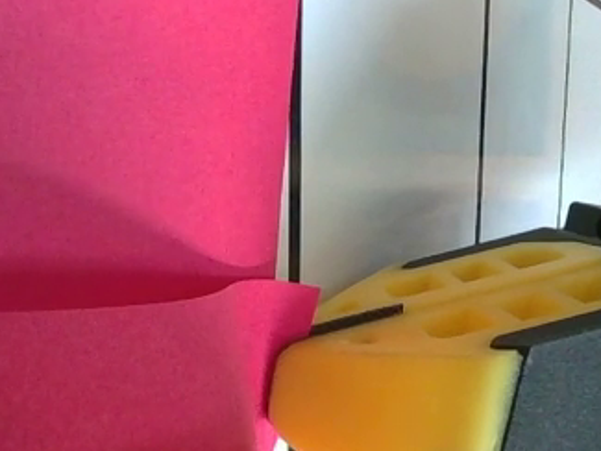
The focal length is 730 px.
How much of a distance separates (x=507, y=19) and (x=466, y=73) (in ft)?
0.130

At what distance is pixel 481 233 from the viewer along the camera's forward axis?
22.2 cm

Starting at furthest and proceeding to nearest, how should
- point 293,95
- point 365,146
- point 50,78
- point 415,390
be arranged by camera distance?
point 365,146 → point 293,95 → point 415,390 → point 50,78

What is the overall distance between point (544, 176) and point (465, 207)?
87 millimetres

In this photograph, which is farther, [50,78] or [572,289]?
[572,289]

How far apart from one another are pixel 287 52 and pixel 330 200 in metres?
0.032

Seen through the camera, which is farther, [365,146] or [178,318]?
[365,146]

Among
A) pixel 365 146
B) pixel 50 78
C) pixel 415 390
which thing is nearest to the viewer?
pixel 50 78

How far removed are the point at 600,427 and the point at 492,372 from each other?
0.021 m

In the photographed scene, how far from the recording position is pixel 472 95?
0.676 ft

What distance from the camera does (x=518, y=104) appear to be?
24.4 cm

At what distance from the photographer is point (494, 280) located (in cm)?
13.2

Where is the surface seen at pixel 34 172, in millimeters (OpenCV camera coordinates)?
(-31, -6, 86)

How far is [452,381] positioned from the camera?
10.4 centimetres

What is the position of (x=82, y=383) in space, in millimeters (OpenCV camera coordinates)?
(-26, 19, 86)

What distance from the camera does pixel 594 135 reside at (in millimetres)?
350

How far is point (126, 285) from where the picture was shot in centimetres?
9.9

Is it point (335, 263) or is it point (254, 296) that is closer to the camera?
point (254, 296)

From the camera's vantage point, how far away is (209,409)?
10.5 cm

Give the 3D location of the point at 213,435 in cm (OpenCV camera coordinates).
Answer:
(-1.3, 3.0, 10.6)

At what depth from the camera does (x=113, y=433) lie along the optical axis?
90 millimetres

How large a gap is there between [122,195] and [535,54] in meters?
0.198

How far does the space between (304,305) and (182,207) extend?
2.8 centimetres
